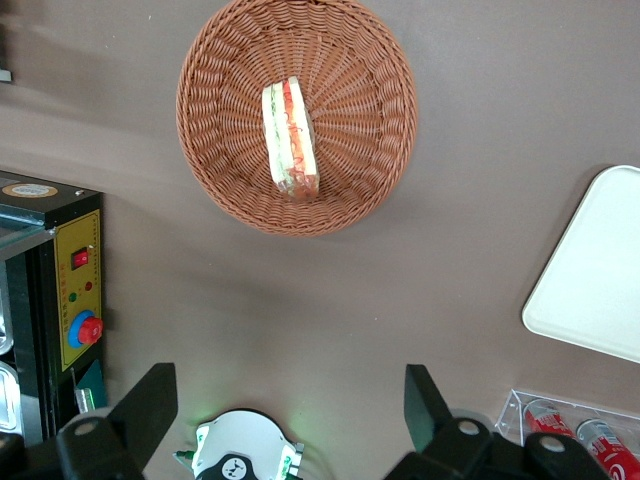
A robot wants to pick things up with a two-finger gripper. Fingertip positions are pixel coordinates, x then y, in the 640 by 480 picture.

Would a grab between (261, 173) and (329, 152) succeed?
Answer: Yes

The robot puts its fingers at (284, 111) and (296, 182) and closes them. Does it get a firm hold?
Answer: No

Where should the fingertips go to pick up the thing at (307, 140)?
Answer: [[254, 158], [328, 136]]

